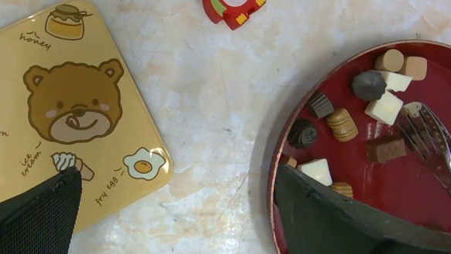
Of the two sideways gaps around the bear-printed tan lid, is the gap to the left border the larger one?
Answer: no
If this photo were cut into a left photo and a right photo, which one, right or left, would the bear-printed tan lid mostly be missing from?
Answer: right
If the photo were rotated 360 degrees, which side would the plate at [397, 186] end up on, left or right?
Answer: right
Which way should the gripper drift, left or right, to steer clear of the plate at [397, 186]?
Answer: left
